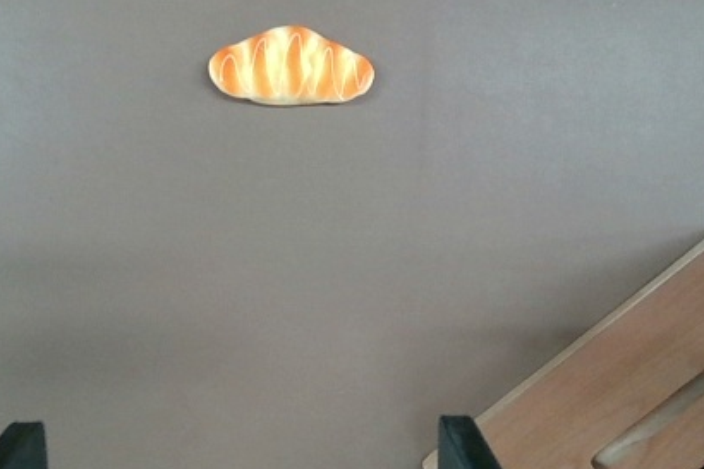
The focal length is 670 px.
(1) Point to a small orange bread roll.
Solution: (291, 67)
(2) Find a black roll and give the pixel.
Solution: Not in the image
